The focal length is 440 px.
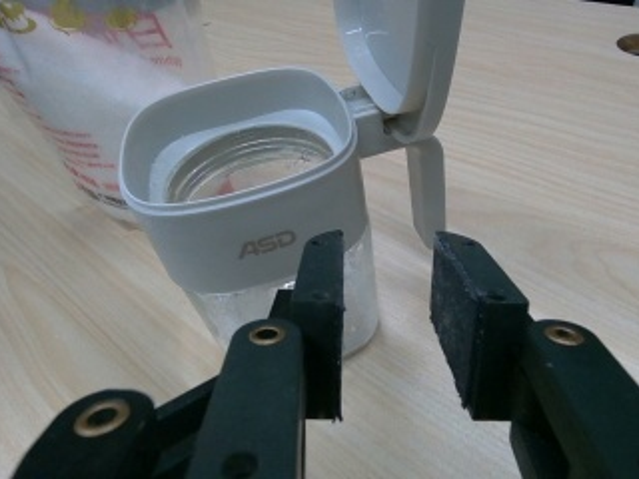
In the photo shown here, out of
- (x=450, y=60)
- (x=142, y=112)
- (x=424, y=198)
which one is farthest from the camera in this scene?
(x=424, y=198)

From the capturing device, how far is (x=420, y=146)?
6.13 inches

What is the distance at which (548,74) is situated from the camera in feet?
1.10

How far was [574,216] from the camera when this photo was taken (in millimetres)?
230

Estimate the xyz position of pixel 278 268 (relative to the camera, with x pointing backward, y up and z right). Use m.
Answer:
(-0.137, -0.009, -0.013)

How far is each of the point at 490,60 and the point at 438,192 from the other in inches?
9.97

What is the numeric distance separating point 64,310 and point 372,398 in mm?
171

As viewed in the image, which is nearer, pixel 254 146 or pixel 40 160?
pixel 254 146

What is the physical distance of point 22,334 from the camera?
9.20 inches

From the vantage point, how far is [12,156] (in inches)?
14.35

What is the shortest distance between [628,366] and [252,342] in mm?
175

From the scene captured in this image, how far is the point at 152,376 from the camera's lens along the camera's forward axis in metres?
0.20

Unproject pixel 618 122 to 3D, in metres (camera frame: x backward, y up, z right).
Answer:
(-0.281, 0.080, 0.204)

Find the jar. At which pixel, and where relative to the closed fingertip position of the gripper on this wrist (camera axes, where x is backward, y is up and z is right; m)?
(256, 218), offset (-0.011, 0.012, -0.034)

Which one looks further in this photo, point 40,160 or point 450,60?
point 40,160

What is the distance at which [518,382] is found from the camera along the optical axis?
0.07 m

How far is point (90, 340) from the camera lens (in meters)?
0.22

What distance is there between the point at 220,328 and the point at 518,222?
16.8 centimetres
